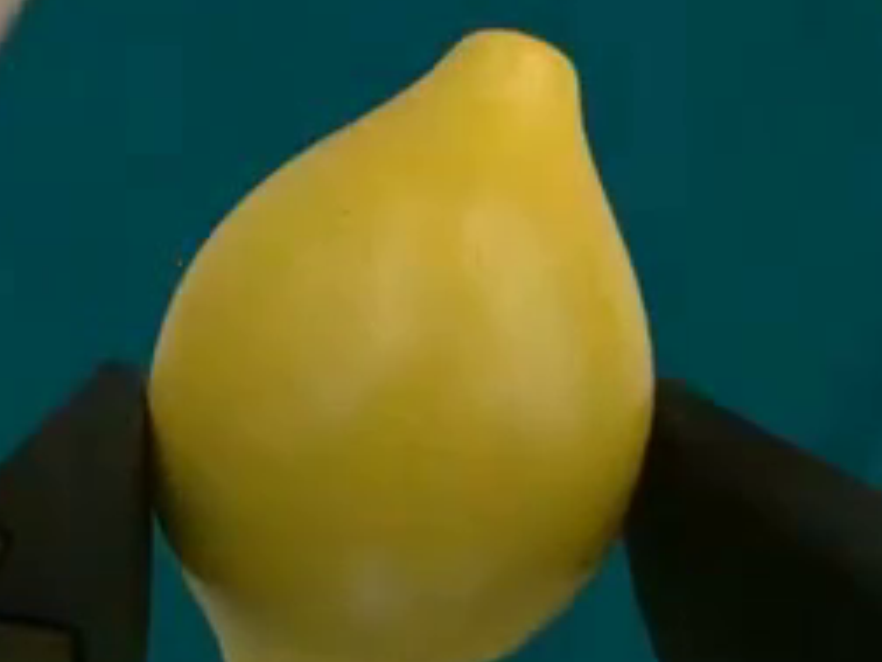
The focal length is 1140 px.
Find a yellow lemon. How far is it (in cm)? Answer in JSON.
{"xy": [397, 425], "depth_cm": 8.2}
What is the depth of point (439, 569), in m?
0.084
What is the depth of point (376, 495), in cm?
8.3
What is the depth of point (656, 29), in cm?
25.8
